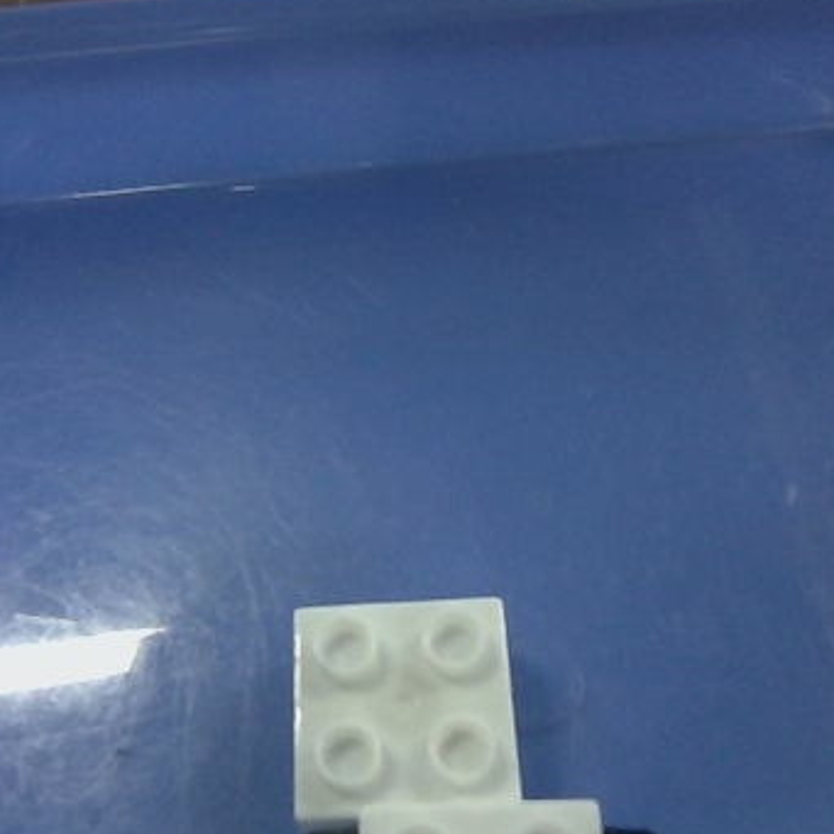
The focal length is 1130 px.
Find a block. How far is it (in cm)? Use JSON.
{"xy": [399, 681], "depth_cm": 16.2}
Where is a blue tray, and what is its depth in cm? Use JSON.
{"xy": [698, 306], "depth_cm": 21.9}
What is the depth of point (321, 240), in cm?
22.9
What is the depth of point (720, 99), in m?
0.234
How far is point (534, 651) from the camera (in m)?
0.187
